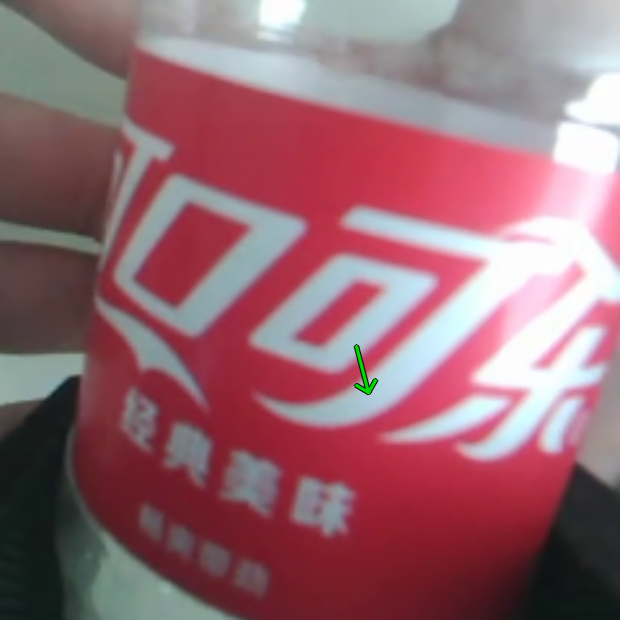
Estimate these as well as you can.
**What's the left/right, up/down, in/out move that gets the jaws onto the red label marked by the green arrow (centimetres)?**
right: 0.6, up: 3.7, back: 4.4

